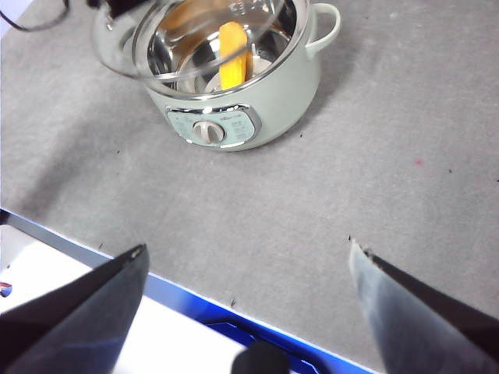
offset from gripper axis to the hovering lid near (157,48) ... Left by 14 cm / up by 7 cm.
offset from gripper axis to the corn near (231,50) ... Left by 3 cm / up by 7 cm.
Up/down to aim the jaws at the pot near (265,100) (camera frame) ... Up.
